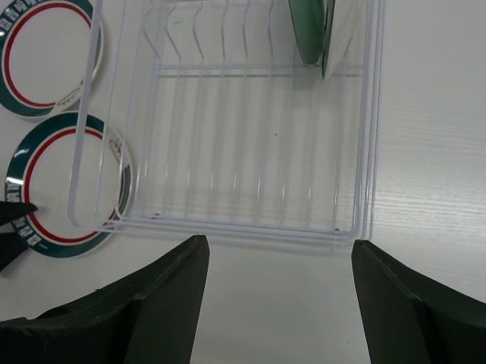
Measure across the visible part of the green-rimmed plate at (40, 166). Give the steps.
True size ~ 20.1 cm
Edges: (28, 242), (107, 126)
Size in the image = sqrt((107 - 28)**2 + (242 - 126)**2) = 140 px
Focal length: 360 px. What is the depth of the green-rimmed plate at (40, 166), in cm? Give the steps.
Distance = focal length * true size / size in the image = 360 * 20.1 / 140 = 51.7 cm
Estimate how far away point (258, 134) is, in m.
0.453
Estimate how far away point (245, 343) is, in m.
0.428
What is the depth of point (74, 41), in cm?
51.9
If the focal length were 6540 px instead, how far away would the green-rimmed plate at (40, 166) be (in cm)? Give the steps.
Distance = focal length * true size / size in the image = 6540 * 20.1 / 140 = 939.0 cm
